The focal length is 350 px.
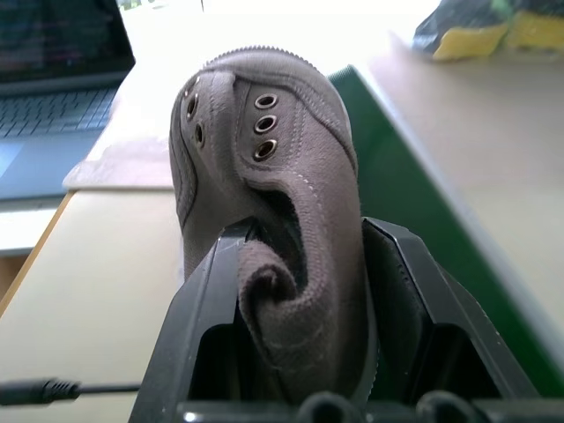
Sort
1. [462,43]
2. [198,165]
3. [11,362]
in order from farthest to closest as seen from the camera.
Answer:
[462,43], [11,362], [198,165]

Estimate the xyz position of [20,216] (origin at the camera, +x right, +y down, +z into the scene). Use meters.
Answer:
(-0.212, 0.004, 0.276)

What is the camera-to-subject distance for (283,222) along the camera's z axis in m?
0.083

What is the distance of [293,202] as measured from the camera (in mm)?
74

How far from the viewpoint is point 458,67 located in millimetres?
319

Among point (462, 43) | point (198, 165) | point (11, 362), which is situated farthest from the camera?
point (462, 43)

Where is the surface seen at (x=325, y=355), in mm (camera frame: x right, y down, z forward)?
(8, 27, 64)

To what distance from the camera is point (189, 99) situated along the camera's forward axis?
99 millimetres

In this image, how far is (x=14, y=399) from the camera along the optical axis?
133 mm

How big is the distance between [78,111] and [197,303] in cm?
40.9

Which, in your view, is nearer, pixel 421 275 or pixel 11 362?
pixel 421 275

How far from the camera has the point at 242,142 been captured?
3.57 inches

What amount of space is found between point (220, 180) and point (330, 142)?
0.098 feet

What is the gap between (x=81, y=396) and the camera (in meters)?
0.132

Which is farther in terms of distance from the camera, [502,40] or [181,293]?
[502,40]

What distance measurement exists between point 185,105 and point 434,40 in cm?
31.7

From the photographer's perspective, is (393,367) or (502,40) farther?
(502,40)

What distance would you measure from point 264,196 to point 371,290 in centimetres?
3.4

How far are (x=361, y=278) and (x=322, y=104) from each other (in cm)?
4.8

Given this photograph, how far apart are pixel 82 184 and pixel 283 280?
7.90 inches

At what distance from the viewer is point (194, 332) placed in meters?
0.057

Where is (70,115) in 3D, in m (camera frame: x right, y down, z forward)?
(-0.237, -0.109, 0.382)

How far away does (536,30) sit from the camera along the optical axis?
0.328 m
